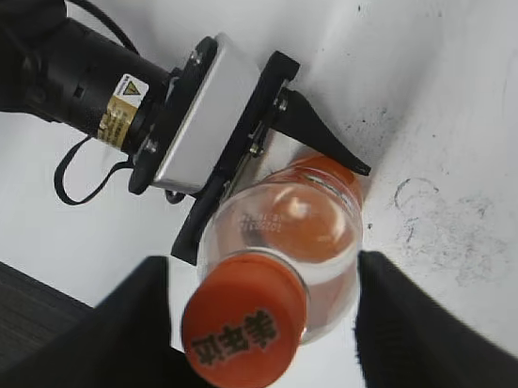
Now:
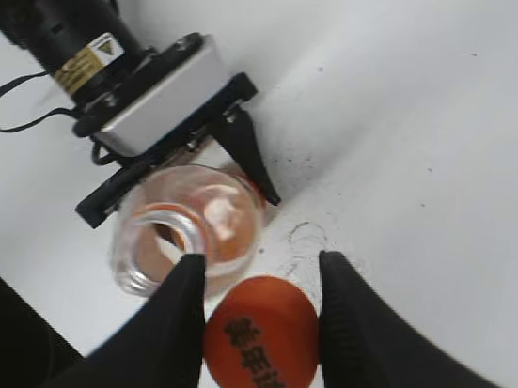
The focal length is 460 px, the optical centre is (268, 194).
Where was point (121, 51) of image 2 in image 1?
[146, 86]
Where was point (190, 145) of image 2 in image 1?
[252, 150]
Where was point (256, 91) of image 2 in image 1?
[298, 65]
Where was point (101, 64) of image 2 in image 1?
[133, 107]
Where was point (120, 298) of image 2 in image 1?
hidden
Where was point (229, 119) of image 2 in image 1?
[282, 107]
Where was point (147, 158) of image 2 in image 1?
[215, 183]
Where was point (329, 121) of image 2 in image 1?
[392, 61]
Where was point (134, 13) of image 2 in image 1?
[150, 38]
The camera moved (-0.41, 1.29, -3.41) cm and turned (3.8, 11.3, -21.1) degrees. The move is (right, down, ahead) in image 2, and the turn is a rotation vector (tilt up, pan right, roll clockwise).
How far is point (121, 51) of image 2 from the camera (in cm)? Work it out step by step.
Match in image 1: (146, 86)
Lens distortion: small
Corrected for the turn = (146, 86) rotated by (-3.8, -11.3, 21.1) degrees = (93, 56)
Parallax in x = 93 - 121 = -28 px
Pixels from centre = 93 - 268 = -175 px
Depth = (focal length * move right - pixels from centre * move ahead) / parallax = (460 * (-0.41) - (-175) * (-3.41)) / (-28) = (-188.6 - 596.75) / (-28) = -785.35 / (-28) = 28.0 cm
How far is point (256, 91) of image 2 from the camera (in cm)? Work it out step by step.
Match in image 1: (298, 65)
Lens distortion: small
Corrected for the turn = (298, 65) rotated by (-3.8, -11.3, 21.1) degrees = (247, 100)
Parallax in x = 247 - 256 = -9 px, too small to triangulate
Estimated depth ~ 31.9 cm
